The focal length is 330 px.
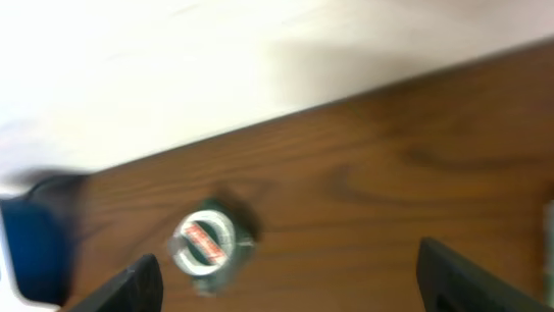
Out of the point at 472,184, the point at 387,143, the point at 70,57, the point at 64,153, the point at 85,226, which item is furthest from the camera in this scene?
the point at 85,226

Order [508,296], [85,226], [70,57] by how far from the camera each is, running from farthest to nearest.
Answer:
[85,226] > [70,57] > [508,296]

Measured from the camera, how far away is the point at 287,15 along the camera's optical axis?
21.2 cm

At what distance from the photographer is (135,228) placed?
352 millimetres

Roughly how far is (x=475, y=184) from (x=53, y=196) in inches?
17.54

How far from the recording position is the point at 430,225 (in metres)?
0.263

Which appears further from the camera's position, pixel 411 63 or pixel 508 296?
pixel 411 63

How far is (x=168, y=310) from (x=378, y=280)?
0.632ft

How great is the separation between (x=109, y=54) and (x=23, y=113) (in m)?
0.108

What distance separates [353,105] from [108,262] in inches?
11.80

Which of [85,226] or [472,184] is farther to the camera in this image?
[85,226]

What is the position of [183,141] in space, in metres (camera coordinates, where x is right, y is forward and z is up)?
(-0.099, 0.351, 0.016)

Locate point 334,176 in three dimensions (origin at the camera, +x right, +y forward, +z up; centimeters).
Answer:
(5.2, 30.2, -1.9)

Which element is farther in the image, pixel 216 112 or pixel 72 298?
pixel 72 298

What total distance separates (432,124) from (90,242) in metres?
0.372

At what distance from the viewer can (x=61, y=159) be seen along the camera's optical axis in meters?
0.349

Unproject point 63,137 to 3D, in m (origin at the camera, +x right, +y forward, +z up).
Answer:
(-0.197, 0.305, 0.017)

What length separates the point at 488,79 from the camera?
0.286 m

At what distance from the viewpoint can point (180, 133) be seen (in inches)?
13.15

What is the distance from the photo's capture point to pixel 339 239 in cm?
28.2

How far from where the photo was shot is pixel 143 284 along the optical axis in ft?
0.281

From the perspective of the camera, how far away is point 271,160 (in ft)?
1.073

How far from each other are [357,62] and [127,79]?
0.181 metres
